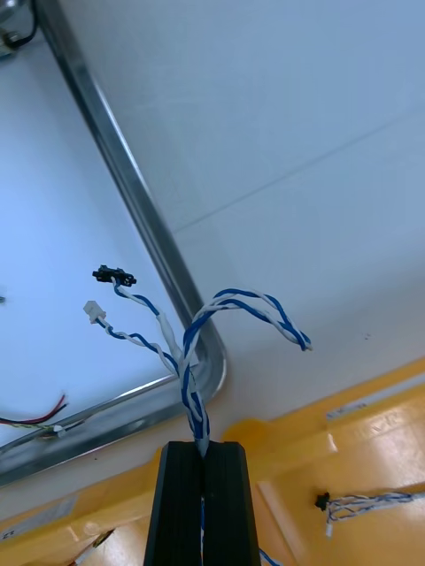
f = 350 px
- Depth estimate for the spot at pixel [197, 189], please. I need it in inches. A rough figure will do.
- Approximately 10 inches
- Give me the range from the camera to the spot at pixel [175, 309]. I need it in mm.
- Approximately 275 millimetres
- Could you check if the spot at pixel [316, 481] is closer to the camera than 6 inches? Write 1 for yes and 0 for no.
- 0
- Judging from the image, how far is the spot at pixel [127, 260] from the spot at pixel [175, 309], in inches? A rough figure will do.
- Approximately 2 inches
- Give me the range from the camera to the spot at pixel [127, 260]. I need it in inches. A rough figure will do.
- Approximately 11 inches
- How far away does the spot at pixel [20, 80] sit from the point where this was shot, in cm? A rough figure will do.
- Approximately 26 centimetres
